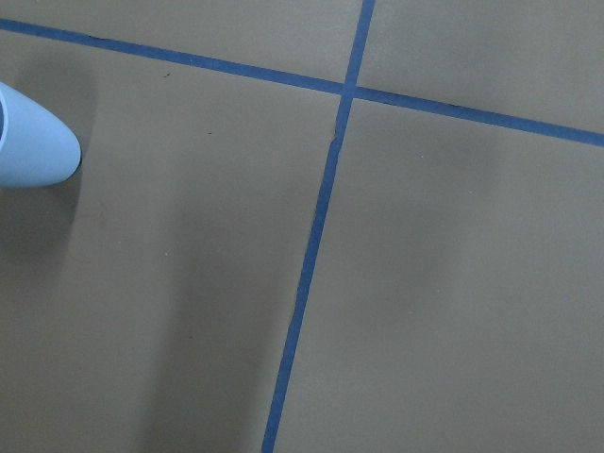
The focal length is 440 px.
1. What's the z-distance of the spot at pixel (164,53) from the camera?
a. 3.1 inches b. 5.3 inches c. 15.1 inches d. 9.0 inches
c
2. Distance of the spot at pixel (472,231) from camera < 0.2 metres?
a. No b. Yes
a
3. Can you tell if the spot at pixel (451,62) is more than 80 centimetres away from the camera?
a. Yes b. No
b
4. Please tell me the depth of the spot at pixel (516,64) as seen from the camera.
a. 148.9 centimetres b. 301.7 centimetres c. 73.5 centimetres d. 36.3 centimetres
d
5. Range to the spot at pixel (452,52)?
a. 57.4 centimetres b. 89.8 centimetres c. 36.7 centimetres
c
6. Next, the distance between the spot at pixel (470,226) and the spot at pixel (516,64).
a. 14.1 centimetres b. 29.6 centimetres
a
